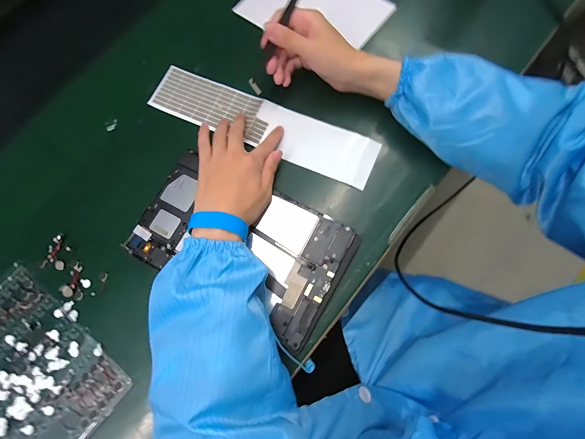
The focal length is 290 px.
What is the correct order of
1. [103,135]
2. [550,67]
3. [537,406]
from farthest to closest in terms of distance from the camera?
[550,67]
[103,135]
[537,406]

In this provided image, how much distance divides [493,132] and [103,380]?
1.656 feet

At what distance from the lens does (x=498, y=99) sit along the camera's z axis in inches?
12.24

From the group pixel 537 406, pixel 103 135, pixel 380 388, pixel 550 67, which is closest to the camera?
pixel 537 406

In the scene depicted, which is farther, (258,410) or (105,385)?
(105,385)

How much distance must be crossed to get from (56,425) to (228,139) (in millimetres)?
369

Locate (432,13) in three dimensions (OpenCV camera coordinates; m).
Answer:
(0.237, -0.350, 0.497)

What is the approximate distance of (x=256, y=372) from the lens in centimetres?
26.3

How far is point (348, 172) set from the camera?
37.5 cm

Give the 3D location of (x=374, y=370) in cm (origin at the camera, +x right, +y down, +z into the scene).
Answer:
(11.5, 21.0, 40.8)

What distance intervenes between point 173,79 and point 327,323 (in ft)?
1.285

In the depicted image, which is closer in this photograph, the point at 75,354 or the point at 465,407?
the point at 465,407

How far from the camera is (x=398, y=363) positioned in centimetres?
36.3

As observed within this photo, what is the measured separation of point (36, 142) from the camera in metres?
0.425

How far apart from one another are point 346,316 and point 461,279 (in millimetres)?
823

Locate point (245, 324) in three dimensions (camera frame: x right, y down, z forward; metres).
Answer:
(-0.041, 0.092, 0.255)

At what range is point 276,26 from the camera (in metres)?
0.338

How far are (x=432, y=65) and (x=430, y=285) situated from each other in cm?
36.4

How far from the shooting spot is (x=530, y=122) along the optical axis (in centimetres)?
30.1

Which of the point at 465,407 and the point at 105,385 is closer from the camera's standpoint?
the point at 465,407

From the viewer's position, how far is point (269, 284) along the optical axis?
0.332 metres

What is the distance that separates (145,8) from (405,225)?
67.5 centimetres

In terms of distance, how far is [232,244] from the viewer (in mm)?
288
